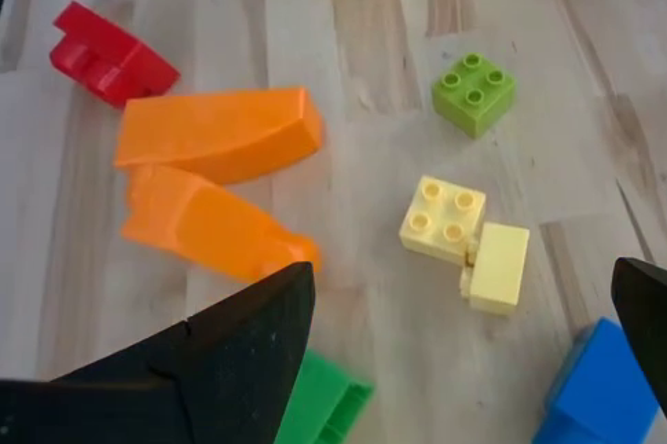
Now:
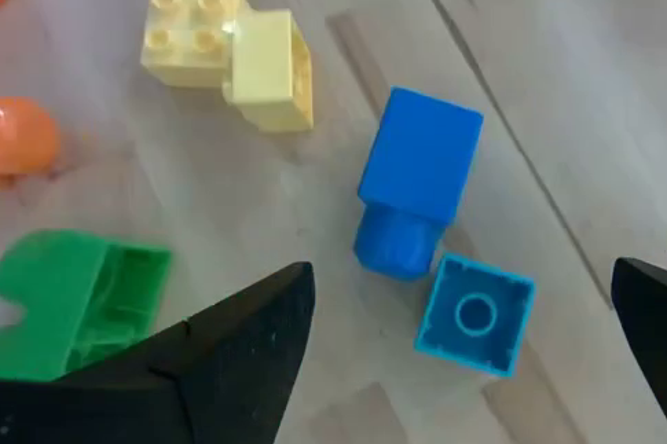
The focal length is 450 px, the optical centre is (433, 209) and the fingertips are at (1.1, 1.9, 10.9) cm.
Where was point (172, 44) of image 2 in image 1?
[428, 228]
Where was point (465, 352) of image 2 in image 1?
out of view
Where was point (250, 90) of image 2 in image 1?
[486, 290]
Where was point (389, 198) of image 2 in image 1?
[580, 415]
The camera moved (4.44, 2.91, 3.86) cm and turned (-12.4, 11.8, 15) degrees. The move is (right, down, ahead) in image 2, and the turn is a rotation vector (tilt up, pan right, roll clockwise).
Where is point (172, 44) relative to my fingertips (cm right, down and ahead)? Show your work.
Same point in image 1: (428, 228)
Lens distortion: small
Without the rotation = (428, 228) rotated by (12.4, -11.8, -15) degrees = (326, 143)
Disparity in x = 326 - 172 = 154 px
Pixels from centre = 326 - 433 = -107 px
Depth = (focal length · move right - pixels from centre · move ahead) / disparity = (450 · 4.44 - (-107) · 3.86) / 154 = (1998 - (-413.02)) / 154 = 2411.02 / 154 = 15.7 cm
Right of the camera ≈ -9.3 cm
Down from the camera ≈ -5.8 cm
Offset = (right, down, depth) - fingertips = (-9.3, -5.8, 15.7) - (1.1, 1.9, 10.9) = (-10.4, -7.7, 4.8) cm
Would the fingertips close on that exact spot? no
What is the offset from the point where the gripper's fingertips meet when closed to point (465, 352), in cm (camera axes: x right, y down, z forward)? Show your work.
Same point in image 1: out of view, so can't triangulate
Depth by eye ≈ 14.4 cm
Right of the camera = (x - centre x) · depth / focal length = (465 - 433) · 14.4 / 450 = 1.0 cm
Down from the camera = (y - centre y) · depth / focal length = (352 - 209) · 14.4 / 450 = 4.6 cm
Offset = (right, down, depth) - fingertips = (1.0, 4.6, 14.4) - (1.1, 1.9, 10.9) = (-0.1, 2.7, 3.5) cm
Would the fingertips close on that exact spot? no
